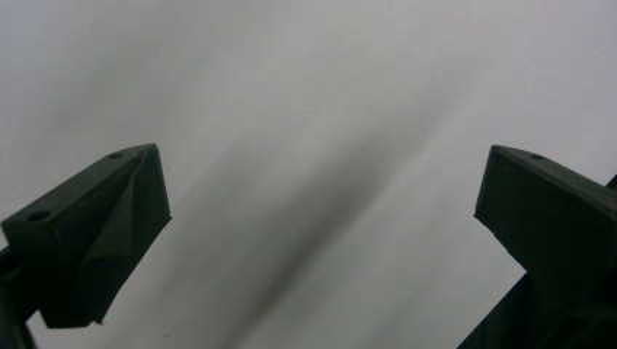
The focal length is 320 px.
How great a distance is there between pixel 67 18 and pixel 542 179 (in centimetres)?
14.7

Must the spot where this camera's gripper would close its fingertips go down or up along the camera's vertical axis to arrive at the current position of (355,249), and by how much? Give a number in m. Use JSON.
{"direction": "down", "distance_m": 0.037}

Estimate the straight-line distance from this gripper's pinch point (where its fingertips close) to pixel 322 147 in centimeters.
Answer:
2.0

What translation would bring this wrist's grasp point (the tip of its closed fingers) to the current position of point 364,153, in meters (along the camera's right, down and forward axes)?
(0.018, -0.004, 0.023)

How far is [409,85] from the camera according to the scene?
128mm

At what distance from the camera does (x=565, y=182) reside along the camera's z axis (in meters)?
0.067

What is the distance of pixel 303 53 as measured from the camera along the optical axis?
0.390ft

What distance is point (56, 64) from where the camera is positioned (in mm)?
106

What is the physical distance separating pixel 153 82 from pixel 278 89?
0.045m

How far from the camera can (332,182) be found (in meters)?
0.130

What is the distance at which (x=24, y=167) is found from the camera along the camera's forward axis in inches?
4.36

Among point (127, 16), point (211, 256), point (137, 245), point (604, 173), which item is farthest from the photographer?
point (604, 173)

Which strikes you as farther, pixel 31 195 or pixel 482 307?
pixel 482 307

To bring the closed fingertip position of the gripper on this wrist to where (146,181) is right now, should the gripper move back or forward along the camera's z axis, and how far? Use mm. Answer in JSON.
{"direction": "back", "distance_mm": 32}

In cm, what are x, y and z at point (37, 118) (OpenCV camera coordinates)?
(-9.4, -2.0, 10.8)

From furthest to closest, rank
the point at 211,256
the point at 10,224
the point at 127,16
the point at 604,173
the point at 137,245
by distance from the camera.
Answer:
the point at 604,173 > the point at 211,256 > the point at 127,16 > the point at 137,245 > the point at 10,224

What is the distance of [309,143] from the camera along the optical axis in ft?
0.413

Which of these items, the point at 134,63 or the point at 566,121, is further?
the point at 566,121

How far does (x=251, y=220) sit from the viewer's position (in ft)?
0.419

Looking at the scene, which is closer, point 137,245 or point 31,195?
point 137,245

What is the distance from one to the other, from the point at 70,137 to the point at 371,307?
14.0cm

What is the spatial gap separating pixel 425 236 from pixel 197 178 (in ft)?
0.333

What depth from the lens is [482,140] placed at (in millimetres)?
138

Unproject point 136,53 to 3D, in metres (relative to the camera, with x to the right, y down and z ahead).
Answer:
(-0.060, -0.043, 0.110)

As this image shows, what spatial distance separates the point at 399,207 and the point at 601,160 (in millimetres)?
103

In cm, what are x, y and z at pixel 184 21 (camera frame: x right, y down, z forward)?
(-4.4, -5.4, 11.0)

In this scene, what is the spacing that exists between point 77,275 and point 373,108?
0.354ft
